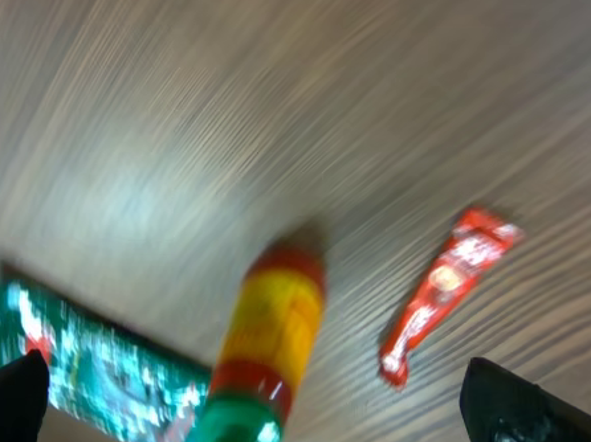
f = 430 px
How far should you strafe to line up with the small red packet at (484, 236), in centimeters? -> 14.9 centimeters right
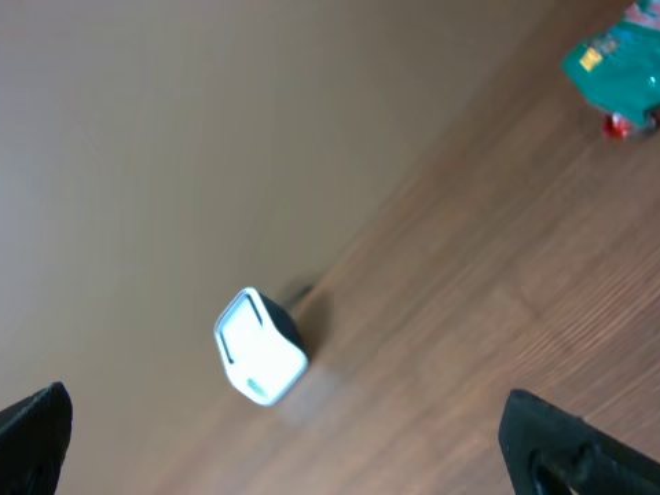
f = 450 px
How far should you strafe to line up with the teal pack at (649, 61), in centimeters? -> 23.6 centimeters right
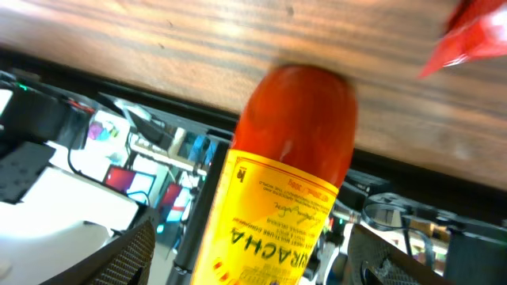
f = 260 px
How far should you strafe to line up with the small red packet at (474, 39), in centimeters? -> 5.1 centimeters right
